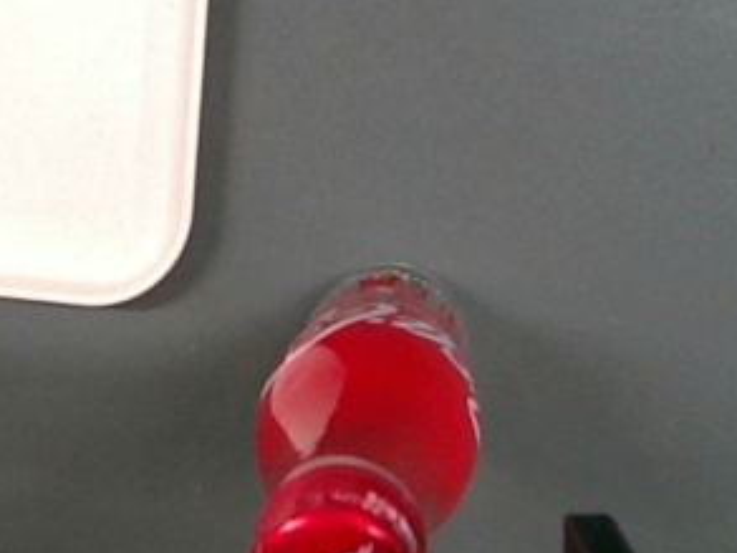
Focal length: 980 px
The spot at pixel (374, 112) and the spot at pixel (415, 541): which is further from the camera?
Options: the spot at pixel (374, 112) | the spot at pixel (415, 541)
the spot at pixel (374, 112)
The spot at pixel (61, 448) and the spot at pixel (377, 518): which is further from the camera?
Options: the spot at pixel (377, 518) | the spot at pixel (61, 448)
the spot at pixel (61, 448)
From the camera, how far is the spot at pixel (44, 501)?
Options: 152 centimetres | 34 centimetres | 92 centimetres | 56 centimetres
34 centimetres
For this image, determine the depth of the spot at pixel (612, 261).
Options: 32 centimetres | 18 centimetres
32 centimetres
Report the depth value at the spot at pixel (263, 122).
Options: 59 centimetres | 32 centimetres
32 centimetres
